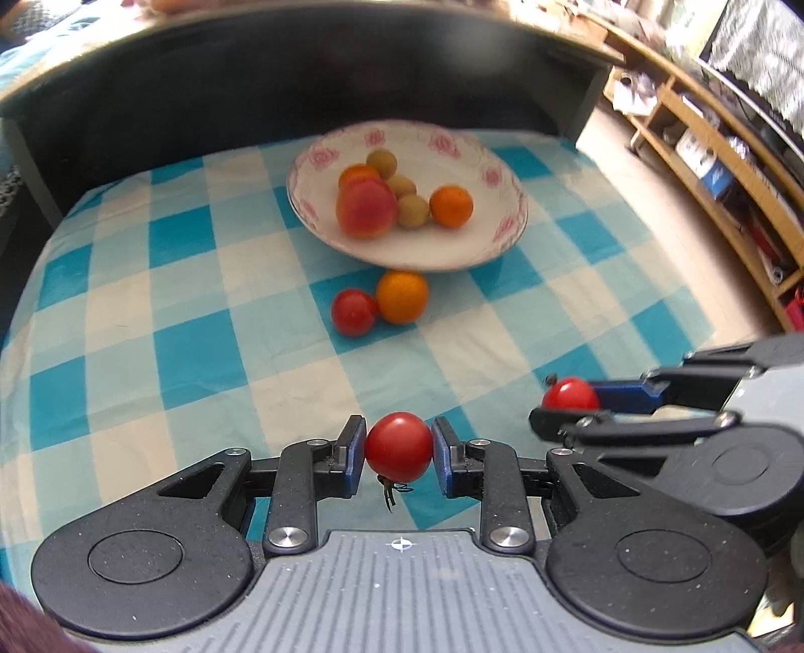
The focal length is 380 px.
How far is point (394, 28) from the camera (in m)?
0.236
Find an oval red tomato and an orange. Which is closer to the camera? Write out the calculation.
Oval red tomato: pixel (400, 440), depth ~ 13.9 cm
Orange: pixel (403, 293), depth ~ 21.9 cm
Comparison: 13.9 < 21.9
Answer: oval red tomato
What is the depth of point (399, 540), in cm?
6.1
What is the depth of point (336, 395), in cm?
21.1
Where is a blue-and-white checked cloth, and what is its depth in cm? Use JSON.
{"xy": [171, 334], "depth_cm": 20.8}
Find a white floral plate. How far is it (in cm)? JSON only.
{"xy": [436, 157], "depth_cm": 31.2}
